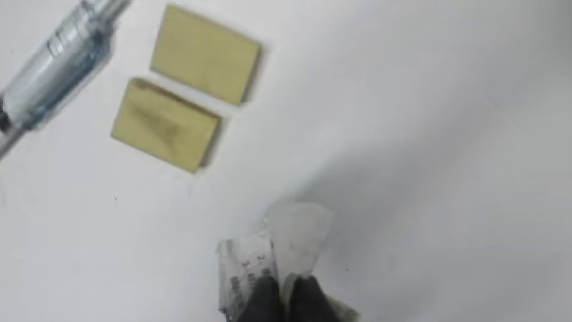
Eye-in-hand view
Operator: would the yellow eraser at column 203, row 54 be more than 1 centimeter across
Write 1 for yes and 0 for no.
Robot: 1
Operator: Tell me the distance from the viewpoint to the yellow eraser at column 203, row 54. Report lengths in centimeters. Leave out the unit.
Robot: 16.0
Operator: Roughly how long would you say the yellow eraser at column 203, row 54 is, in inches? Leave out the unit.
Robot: 1.2
